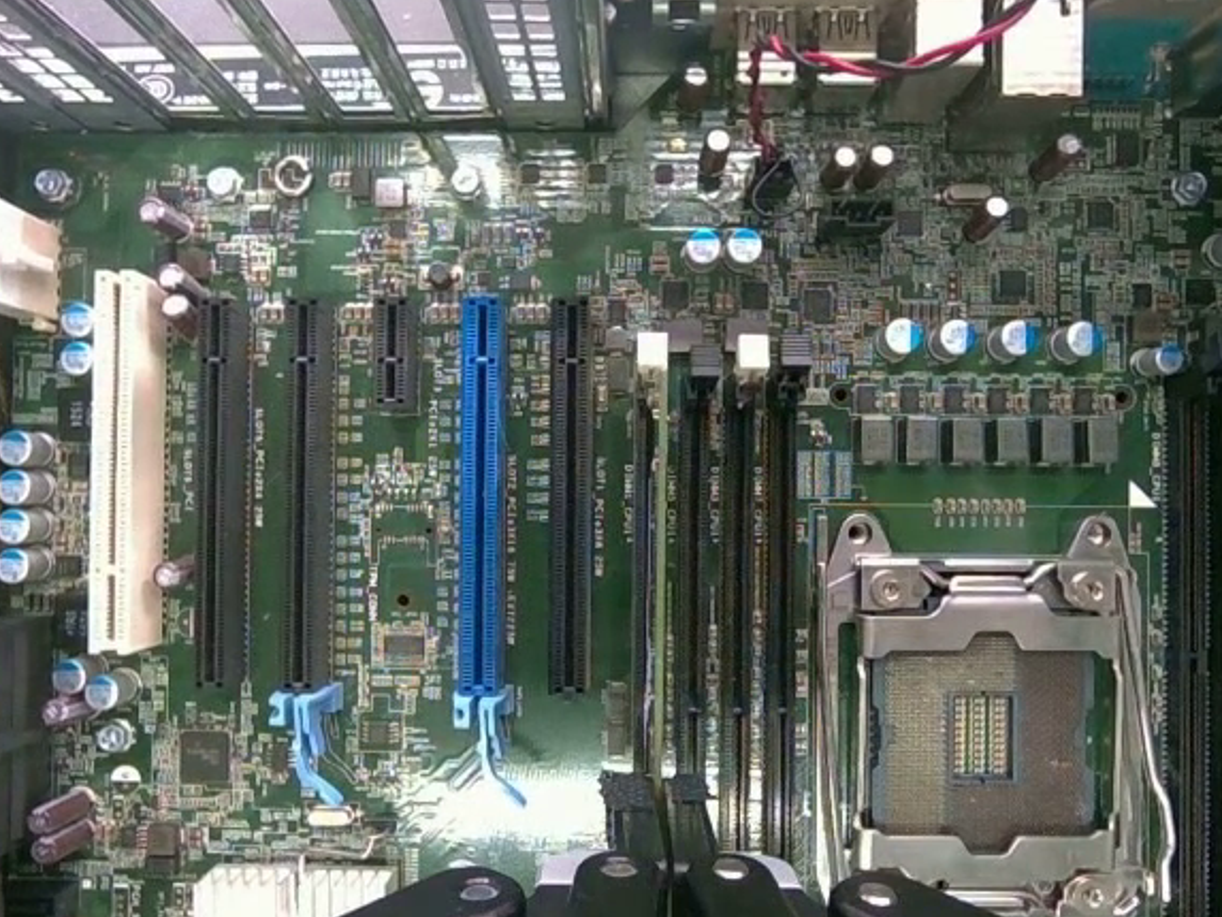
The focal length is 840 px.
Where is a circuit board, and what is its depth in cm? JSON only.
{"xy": [581, 218], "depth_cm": 20.0}
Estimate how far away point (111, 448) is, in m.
0.187
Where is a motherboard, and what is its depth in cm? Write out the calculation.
Pixel: (585, 470)
Endpoints: (53, 533), (1177, 518)
Size in the image = √((1177 − 53)² + (533 − 518)²) = 1124 px
Real size ≈ 26.8 cm
Depth = focal length × real size ÷ size in the image = 840 × 26.8 ÷ 1124 = 20.0 cm
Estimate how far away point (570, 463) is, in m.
0.196
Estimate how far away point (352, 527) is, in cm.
20.0
